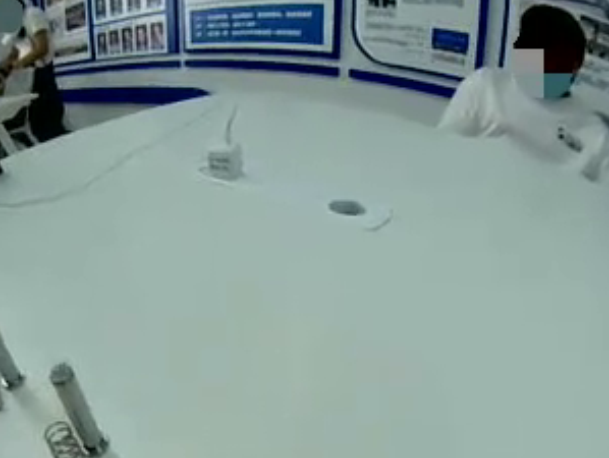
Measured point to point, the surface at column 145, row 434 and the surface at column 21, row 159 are 28.0 inches apart.
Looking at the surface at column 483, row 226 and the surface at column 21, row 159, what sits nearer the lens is the surface at column 483, row 226.
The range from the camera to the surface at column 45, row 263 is 13.8 inches.
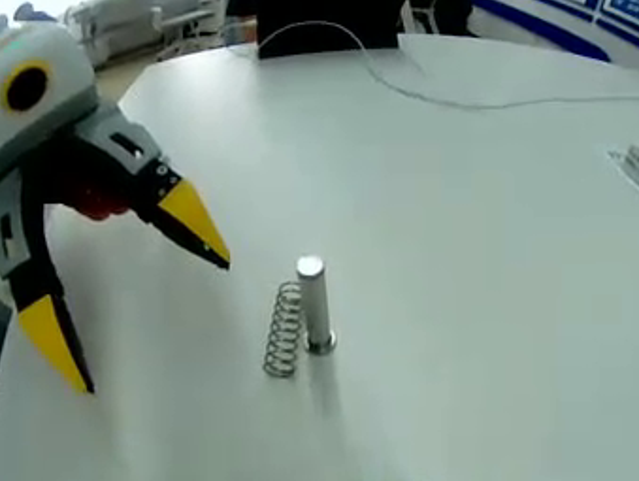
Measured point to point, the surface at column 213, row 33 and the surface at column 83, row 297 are 171.8 inches apart.
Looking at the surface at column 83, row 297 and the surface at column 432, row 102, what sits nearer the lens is the surface at column 83, row 297.
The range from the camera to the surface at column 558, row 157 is 13.5 inches.
